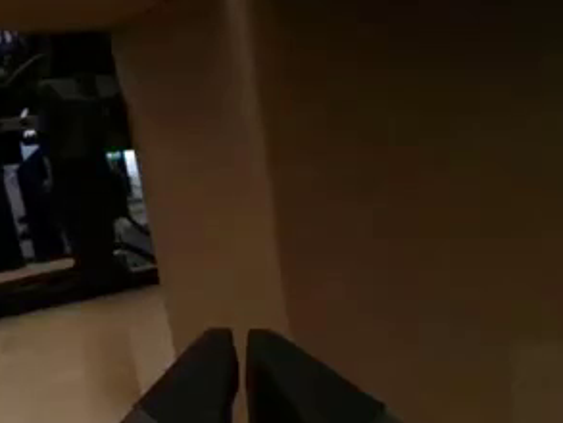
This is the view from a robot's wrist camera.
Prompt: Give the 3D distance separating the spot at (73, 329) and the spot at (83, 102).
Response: 10.4 inches

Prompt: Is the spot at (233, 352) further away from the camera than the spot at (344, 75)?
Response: no

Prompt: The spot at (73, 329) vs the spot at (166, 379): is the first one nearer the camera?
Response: no

